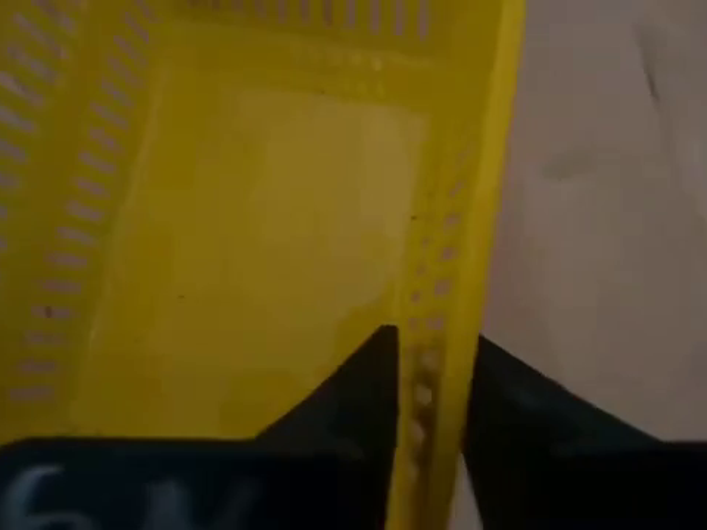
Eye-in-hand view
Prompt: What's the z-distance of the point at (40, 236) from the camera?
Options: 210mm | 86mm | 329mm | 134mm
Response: 134mm

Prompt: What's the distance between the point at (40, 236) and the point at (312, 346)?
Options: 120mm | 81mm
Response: 81mm

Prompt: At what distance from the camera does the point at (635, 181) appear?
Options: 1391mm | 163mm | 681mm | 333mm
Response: 163mm

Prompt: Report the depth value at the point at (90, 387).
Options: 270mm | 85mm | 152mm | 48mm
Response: 152mm

